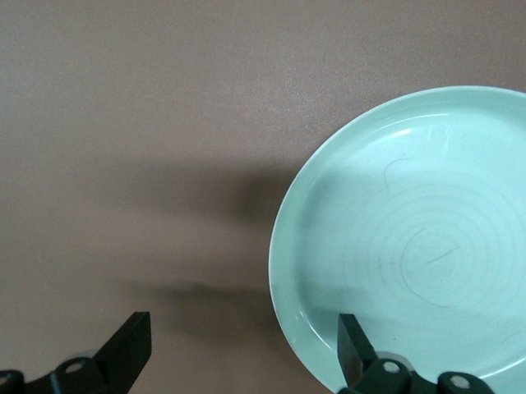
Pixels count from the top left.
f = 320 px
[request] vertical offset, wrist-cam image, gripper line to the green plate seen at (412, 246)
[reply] Looks like 0.035 m up.
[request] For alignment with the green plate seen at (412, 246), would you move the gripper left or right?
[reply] From what I can see, right.
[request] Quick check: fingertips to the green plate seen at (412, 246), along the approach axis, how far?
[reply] Close to 0.016 m.
